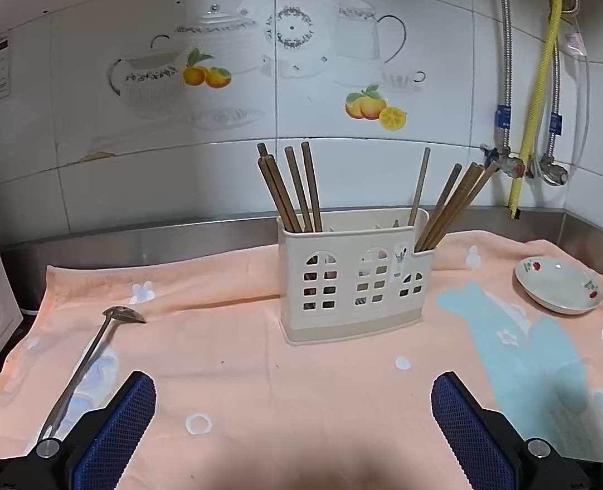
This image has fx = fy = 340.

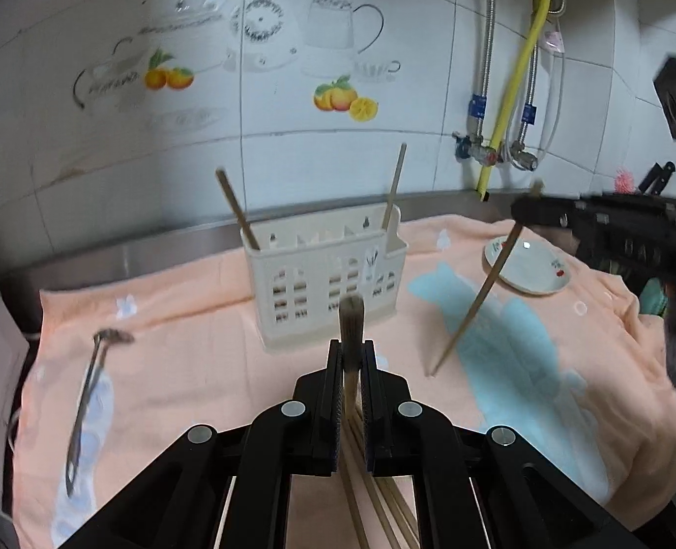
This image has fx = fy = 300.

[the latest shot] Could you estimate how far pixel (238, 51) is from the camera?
about 285 millimetres

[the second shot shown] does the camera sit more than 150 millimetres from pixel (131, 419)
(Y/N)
Y

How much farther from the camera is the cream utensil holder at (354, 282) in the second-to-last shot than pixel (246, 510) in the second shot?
340 millimetres

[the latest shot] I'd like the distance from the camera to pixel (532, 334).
about 385 millimetres

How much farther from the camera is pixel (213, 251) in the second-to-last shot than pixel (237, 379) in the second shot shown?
162 millimetres

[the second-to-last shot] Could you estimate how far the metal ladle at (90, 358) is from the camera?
about 337 millimetres

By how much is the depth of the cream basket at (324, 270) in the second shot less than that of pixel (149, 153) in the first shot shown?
119 millimetres

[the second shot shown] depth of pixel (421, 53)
about 362 millimetres

